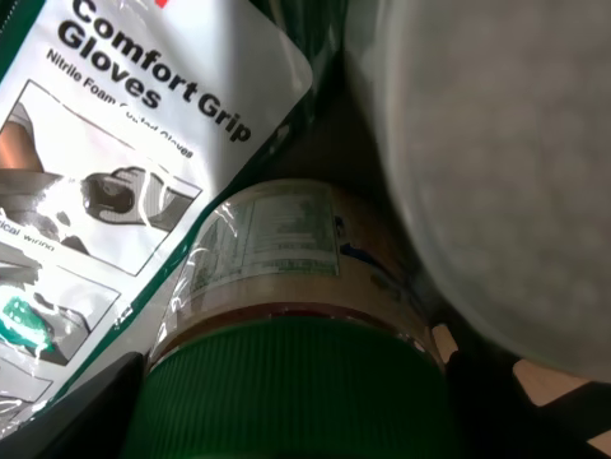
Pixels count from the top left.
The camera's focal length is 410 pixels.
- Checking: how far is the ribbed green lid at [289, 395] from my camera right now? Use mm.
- 57 millimeters
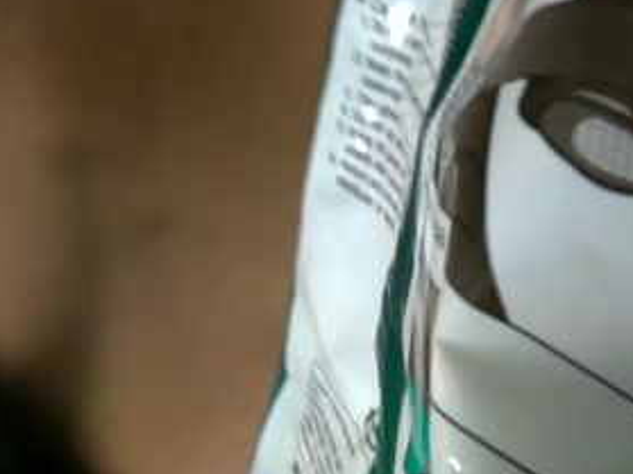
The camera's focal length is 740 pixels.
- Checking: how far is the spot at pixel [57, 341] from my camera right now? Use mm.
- 495 millimeters
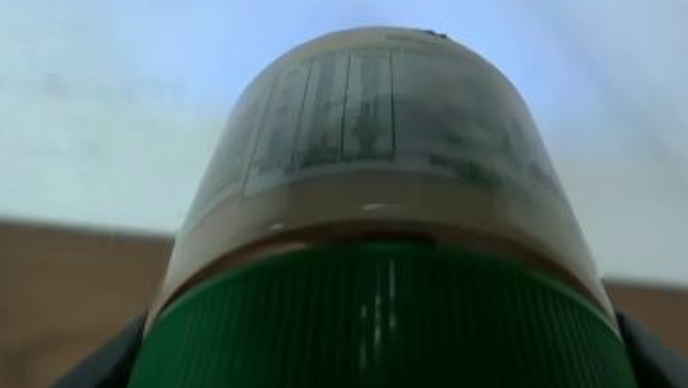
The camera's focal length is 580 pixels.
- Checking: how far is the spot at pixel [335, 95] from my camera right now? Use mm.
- 88 millimeters
